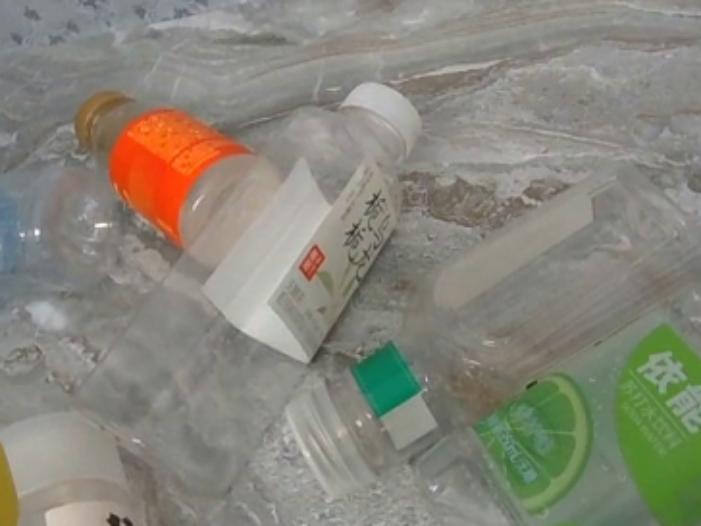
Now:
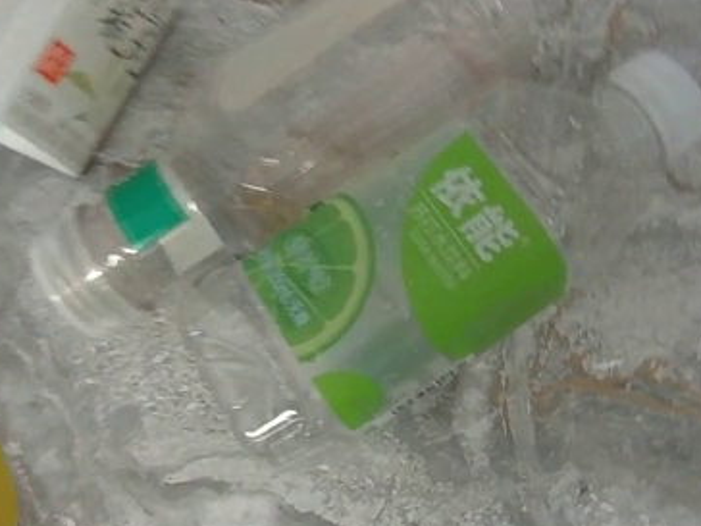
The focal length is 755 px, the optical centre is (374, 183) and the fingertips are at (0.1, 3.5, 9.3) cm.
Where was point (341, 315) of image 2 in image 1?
[565, 474]
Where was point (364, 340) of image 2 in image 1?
[586, 498]
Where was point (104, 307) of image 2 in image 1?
[345, 466]
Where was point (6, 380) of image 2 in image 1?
out of view
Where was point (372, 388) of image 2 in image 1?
out of view
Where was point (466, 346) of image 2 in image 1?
[677, 515]
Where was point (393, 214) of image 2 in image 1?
[606, 389]
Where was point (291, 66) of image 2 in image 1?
[501, 272]
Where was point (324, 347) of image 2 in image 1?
[551, 502]
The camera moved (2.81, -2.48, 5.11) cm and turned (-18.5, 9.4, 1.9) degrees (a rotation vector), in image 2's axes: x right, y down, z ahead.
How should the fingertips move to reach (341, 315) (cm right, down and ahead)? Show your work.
Match in image 1: (565, 474)
Lens distortion: small
Corrected for the turn = (565, 474) rotated by (18.5, -9.4, -1.9) degrees = (433, 209)
Disparity in y = 209 - 315 = -106 px
Pixels from centre = 209 - 183 = 26 px
Depth = (focal length · move down - pixels from centre · move ahead) / disparity = (755 · (-2.48) - 26 · 5.11) / (-106) = (-1872.4 - 132.86) / (-106) = -2005.26 / (-106) = 18.9 cm
Right of the camera = (x - centre x) · depth / focal length = (341 - 374) · 18.9 / 755 = -0.8 cm
Down from the camera = (y - centre y) · depth / focal length = (315 - 183) · 18.9 / 755 = 3.3 cm
Offset = (right, down, depth) - fingertips = (-0.8, 3.3, 18.9) - (0.1, 3.5, 9.3) = (-0.9, -0.2, 9.6) cm
Would the fingertips close on that exact spot? no
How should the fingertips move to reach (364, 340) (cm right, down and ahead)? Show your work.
Match in image 1: (586, 498)
Lens distortion: small
Corrected for the turn = (586, 498) rotated by (18.5, -9.4, -1.9) degrees = (451, 228)
Disparity in y = 228 - 340 = -112 px
Pixels from centre = 228 - 183 = 45 px
Depth = (focal length · move down - pixels from centre · move ahead) / disparity = (755 · (-2.48) - 45 · 5.11) / (-112) = (-1872.4 - 229.95) / (-112) = -2102.35 / (-112) = 18.8 cm
Right of the camera = (x - centre x) · depth / focal length = (364 - 374) · 18.8 / 755 = -0.2 cm
Down from the camera = (y - centre y) · depth / focal length = (340 - 183) · 18.8 / 755 = 3.9 cm
Offset = (right, down, depth) - fingertips = (-0.2, 3.9, 18.8) - (0.1, 3.5, 9.3) = (-0.3, 0.4, 9.5) cm
Would the fingertips close on that exact spot? no
